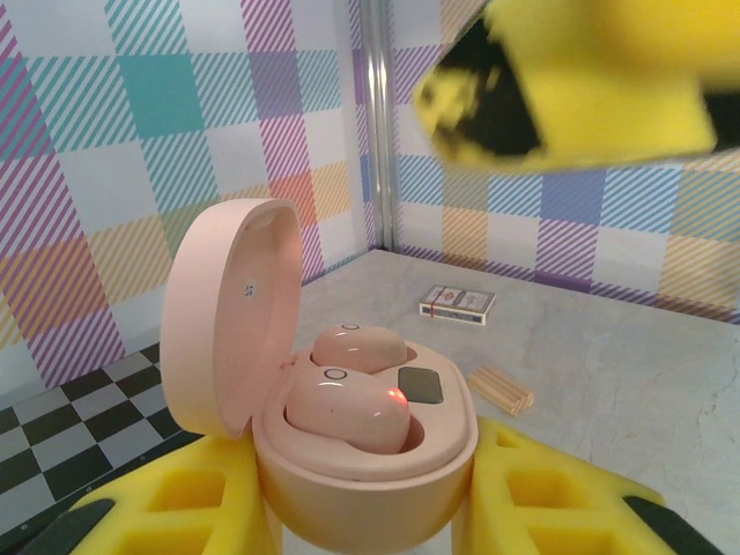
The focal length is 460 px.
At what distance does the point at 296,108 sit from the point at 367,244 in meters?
0.301

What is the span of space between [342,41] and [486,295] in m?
0.476

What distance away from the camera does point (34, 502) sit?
32.0cm

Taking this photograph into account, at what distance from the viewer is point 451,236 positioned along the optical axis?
32.97 inches

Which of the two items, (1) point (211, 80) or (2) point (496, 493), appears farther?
(1) point (211, 80)

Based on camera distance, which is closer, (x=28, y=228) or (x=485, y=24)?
(x=485, y=24)

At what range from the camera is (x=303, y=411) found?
0.070 metres

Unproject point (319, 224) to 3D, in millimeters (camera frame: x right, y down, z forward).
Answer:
(-75, -93, 779)

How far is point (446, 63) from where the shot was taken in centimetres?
7.5

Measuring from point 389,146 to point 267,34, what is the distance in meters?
0.291

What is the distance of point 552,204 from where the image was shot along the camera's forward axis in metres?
0.700

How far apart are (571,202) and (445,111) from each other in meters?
0.680

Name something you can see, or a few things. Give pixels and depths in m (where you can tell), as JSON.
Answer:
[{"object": "lid", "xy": [231, 312]}, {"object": "pink charging case", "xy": [382, 486], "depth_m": 0.061}]

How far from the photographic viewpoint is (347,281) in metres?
0.735

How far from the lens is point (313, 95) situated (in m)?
0.715

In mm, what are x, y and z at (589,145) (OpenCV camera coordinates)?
(41, -24, 82)

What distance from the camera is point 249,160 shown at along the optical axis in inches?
25.30

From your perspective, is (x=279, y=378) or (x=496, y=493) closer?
(x=496, y=493)
